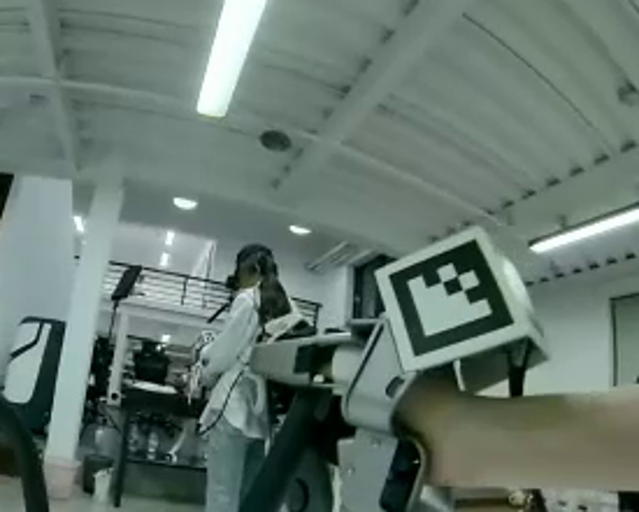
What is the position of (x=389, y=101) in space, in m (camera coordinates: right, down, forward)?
(0.507, -1.051, 2.583)

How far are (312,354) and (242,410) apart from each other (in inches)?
47.89

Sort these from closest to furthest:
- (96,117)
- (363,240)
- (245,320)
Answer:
1. (245,320)
2. (96,117)
3. (363,240)

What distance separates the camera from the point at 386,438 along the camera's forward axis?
0.612 feet

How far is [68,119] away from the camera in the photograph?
2245 mm

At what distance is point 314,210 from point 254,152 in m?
0.83

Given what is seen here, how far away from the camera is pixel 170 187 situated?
9.822 feet

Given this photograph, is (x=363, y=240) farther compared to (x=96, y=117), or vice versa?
(x=363, y=240)

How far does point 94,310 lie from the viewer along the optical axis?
223.0cm

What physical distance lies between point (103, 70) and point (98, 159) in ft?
2.94

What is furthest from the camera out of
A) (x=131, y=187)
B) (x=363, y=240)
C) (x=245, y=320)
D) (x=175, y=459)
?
(x=363, y=240)

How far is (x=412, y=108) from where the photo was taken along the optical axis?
2625 mm

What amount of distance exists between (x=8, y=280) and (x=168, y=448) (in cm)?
205.2

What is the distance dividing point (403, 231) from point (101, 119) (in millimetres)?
3083

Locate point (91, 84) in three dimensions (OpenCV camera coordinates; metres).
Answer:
(-1.308, -1.199, 1.947)

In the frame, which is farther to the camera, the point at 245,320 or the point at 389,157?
the point at 389,157

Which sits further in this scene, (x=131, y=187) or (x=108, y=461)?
(x=131, y=187)

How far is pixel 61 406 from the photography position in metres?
1.83

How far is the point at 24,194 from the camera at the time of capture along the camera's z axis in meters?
2.50

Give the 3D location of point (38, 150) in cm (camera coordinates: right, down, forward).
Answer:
(-225.8, -110.1, 245.5)

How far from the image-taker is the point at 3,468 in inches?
58.26

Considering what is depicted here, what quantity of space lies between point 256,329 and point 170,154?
87.46 inches

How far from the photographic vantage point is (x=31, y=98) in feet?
6.96
